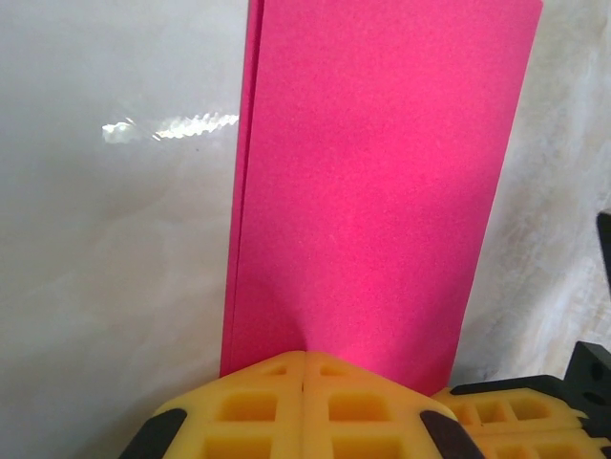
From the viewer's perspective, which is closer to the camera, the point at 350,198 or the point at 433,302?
the point at 350,198

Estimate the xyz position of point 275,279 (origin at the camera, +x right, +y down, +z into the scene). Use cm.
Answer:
(-0.5, 1.0, 8.0)

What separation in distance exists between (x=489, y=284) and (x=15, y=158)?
15.1 centimetres

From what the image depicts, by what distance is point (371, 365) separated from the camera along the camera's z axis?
0.11 m

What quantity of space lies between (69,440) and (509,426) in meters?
0.11

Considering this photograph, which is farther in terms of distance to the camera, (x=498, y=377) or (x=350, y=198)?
(x=498, y=377)

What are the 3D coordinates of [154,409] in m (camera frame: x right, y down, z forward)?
(-0.028, 0.034, 0.071)

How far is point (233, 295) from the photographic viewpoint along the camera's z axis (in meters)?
0.07

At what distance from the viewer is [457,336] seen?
0.463 ft

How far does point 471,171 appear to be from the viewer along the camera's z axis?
116mm

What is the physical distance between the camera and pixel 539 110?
13.3 centimetres

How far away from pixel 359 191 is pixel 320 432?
0.171ft

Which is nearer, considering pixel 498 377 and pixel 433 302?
pixel 433 302

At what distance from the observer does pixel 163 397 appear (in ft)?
0.23

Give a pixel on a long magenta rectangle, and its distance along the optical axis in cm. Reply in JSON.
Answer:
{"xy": [382, 191], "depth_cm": 9.3}

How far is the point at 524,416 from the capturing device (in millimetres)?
113

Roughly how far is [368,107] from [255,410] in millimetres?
67

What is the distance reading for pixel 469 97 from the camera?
10.5 centimetres
